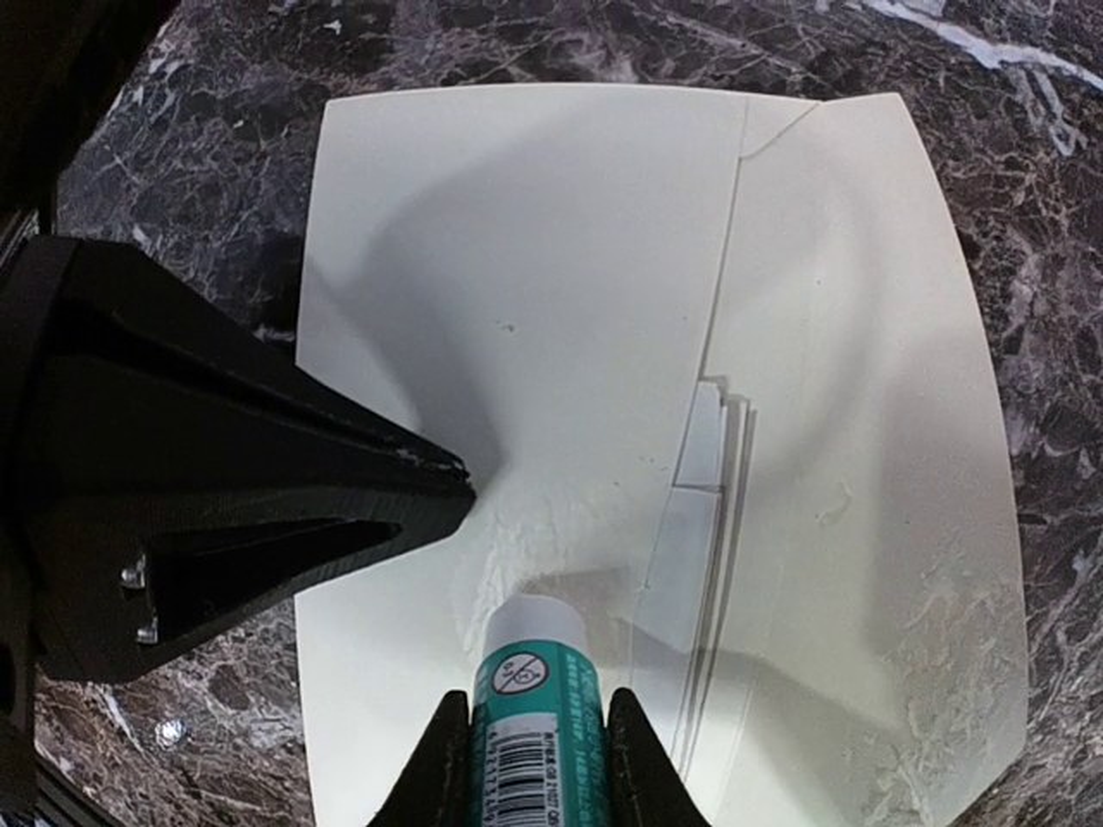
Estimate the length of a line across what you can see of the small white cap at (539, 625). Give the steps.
Real span ≈ 1.7 cm
Endpoints: (488, 625), (583, 625)
Apparent span = 583 - 488 = 95 px
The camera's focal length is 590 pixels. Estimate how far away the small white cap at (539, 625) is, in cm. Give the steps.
Distance = focal length · real span / apparent span = 590 · 1.7 / 95 = 10.6 cm
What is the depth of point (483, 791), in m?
0.06
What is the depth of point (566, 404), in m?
0.11
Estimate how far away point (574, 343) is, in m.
0.11
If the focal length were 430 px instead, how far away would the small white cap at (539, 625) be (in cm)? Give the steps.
Distance = focal length · real span / apparent span = 430 · 1.7 / 95 = 7.7 cm
